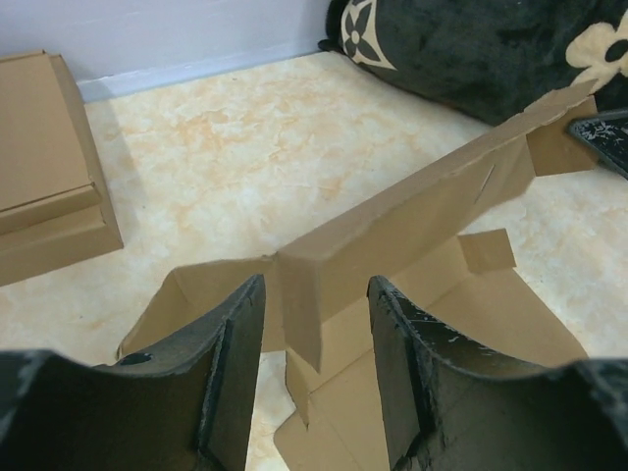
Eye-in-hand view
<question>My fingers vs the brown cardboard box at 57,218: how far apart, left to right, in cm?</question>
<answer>For the brown cardboard box at 57,218: 26.7 cm to the left.</answer>
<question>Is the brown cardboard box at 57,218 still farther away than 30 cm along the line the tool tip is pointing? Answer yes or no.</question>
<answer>No</answer>
